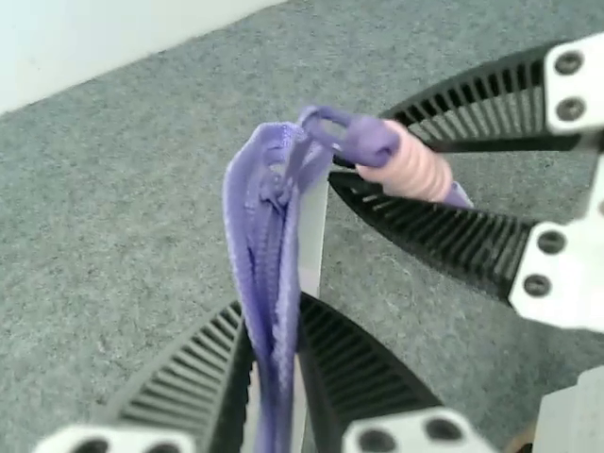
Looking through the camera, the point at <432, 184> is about 0.13m away.
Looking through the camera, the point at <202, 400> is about 0.09m away.
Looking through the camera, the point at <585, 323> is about 0.09m away.
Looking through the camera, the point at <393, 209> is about 0.13m away.
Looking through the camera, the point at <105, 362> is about 0.31m away.
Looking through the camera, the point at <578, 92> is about 0.09m away.
